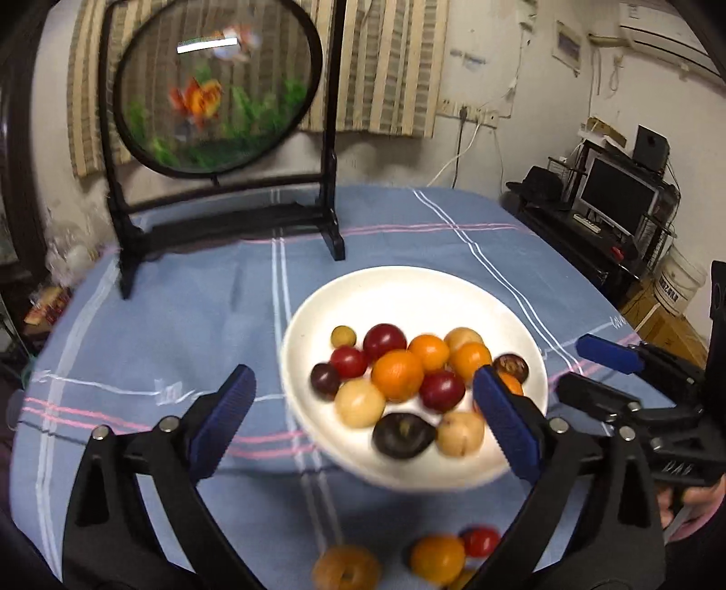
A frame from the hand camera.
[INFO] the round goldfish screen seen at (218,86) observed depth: 0.26 metres
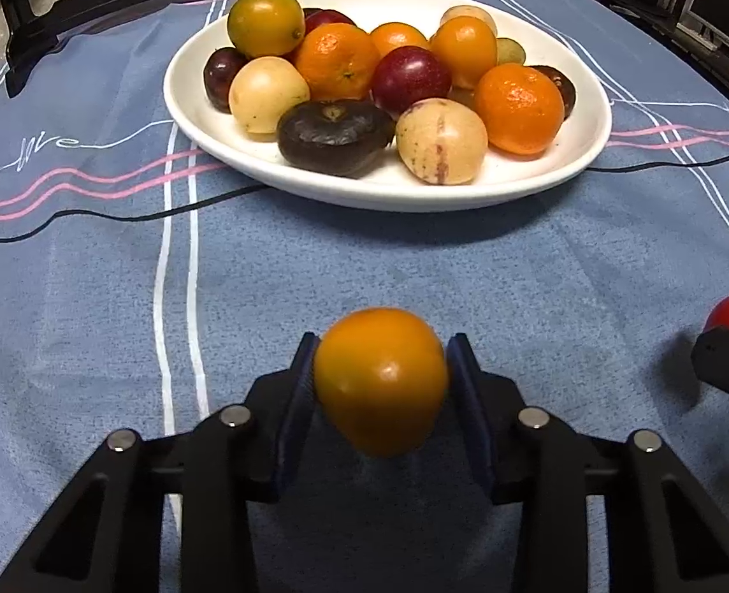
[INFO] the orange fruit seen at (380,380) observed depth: 0.09 metres
